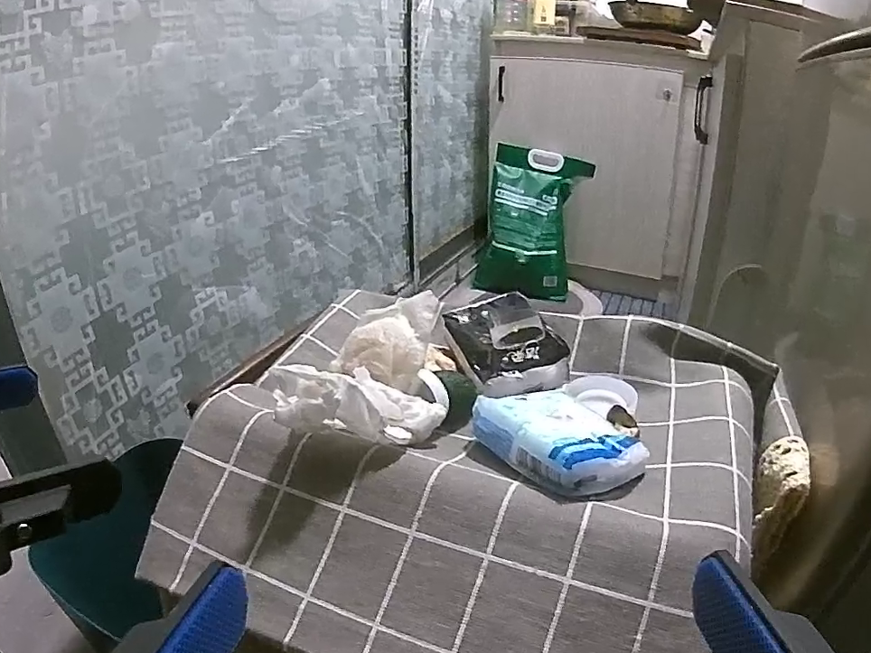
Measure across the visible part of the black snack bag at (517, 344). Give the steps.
Physical span ≈ 5.7 cm
Edges: (460, 361), (557, 333)
Apparent span = √((557 - 460)² + (361 - 333)²) = 101 px
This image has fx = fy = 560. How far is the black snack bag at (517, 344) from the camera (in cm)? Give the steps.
Depth = focal length × physical span / apparent span = 560 × 5.7 / 101 = 31.6 cm
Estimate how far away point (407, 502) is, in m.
0.23
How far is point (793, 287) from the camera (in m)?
0.37
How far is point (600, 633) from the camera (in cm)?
19.0
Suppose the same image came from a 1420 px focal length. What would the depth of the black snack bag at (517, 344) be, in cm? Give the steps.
Depth = focal length × physical span / apparent span = 1420 × 5.7 / 101 = 80.1 cm
